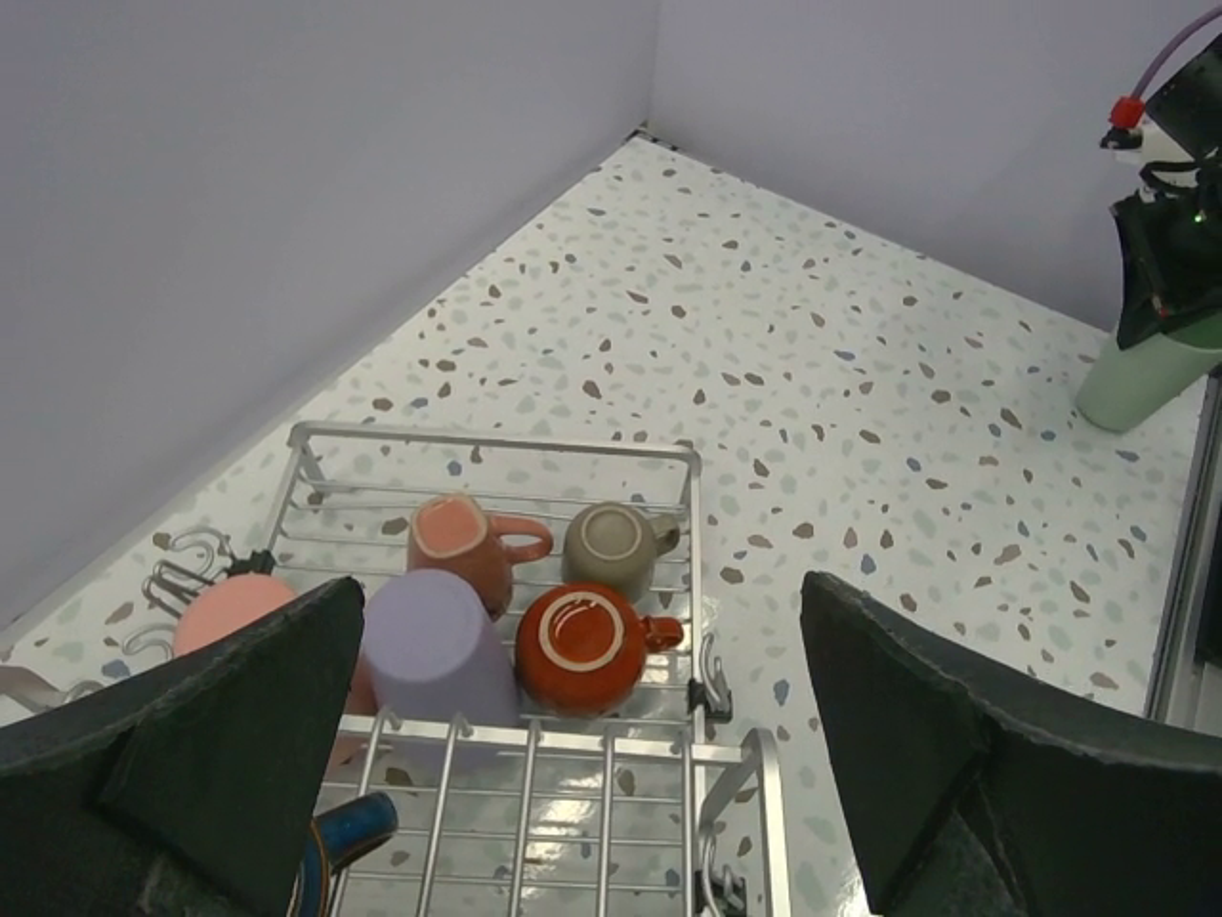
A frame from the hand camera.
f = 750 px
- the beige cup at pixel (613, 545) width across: 0.062 m.
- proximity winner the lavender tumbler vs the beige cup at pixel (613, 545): The lavender tumbler.
